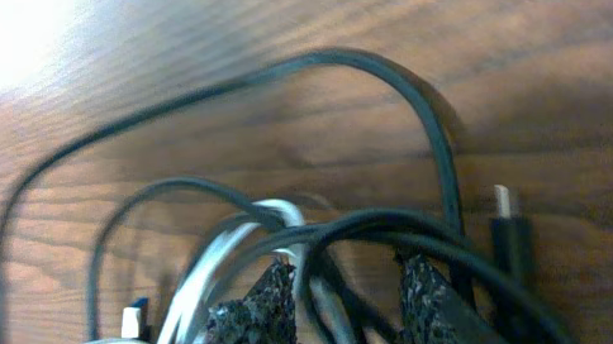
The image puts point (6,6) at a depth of 35.8 centimetres.
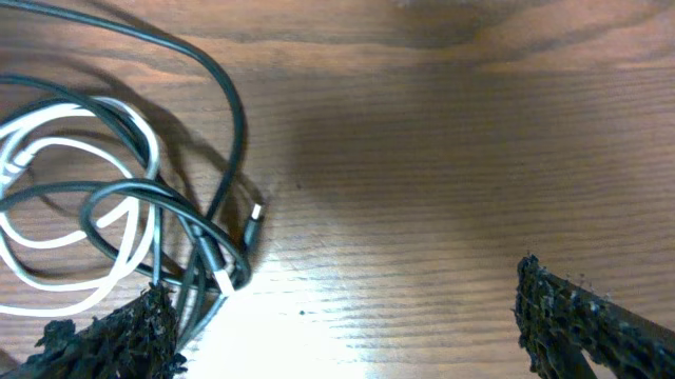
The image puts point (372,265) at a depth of 17.4 centimetres.
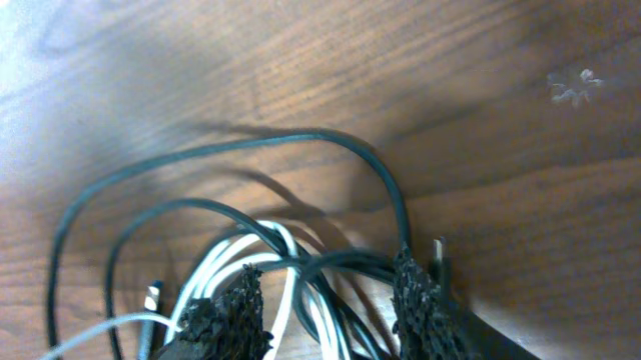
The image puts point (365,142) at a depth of 14.9 centimetres.
